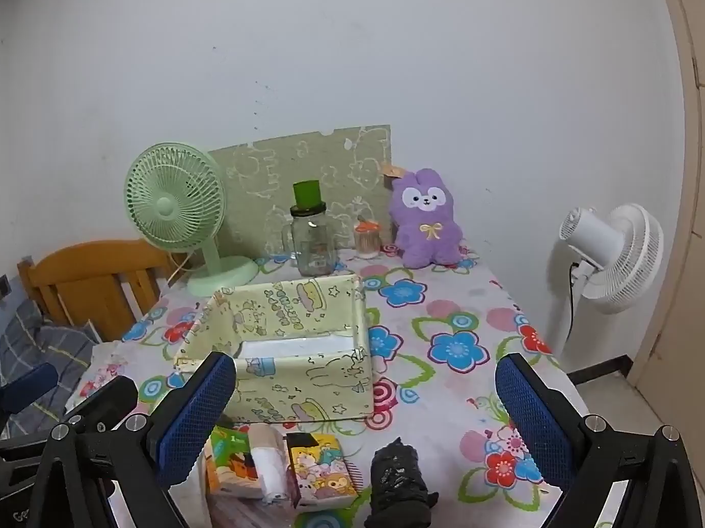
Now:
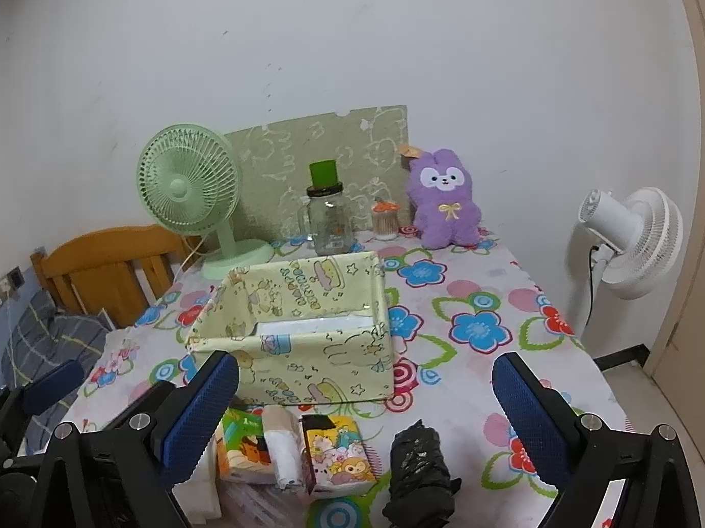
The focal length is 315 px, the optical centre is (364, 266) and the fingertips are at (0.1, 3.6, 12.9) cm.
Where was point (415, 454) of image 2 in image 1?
[394, 470]
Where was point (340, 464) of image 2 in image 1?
[323, 479]
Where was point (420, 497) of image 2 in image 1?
[400, 510]
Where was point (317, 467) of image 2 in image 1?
[301, 482]
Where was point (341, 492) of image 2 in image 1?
[325, 505]
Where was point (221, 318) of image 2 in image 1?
[207, 338]
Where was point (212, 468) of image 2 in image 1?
[202, 483]
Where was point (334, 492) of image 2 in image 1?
[318, 506]
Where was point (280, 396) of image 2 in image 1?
[266, 415]
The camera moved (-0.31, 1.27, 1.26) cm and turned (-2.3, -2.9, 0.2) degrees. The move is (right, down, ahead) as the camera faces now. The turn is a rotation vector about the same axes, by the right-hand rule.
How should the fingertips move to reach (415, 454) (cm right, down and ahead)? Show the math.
Same point in image 1: (394, 470)
Lens distortion: too large to triangulate
Depth by eye ~ 20.9 cm
Right of the camera ~ 3.9 cm
Down from the camera ~ 14.5 cm
Offset = (right, down, depth) - fingertips = (3.9, 14.5, 20.9) - (0.1, 3.6, 12.9) = (3.8, 10.9, 8.0) cm
Would the fingertips close on that exact spot? no
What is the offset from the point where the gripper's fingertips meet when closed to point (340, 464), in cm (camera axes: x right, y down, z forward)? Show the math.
Same point in image 1: (323, 479)
Lens distortion: too large to triangulate
Depth by eye ~ 20.5 cm
Right of the camera ~ -1.9 cm
Down from the camera ~ 15.1 cm
Offset = (right, down, depth) - fingertips = (-1.9, 15.1, 20.5) - (0.1, 3.6, 12.9) = (-2.0, 11.5, 7.6) cm
Would the fingertips close on that exact spot? no
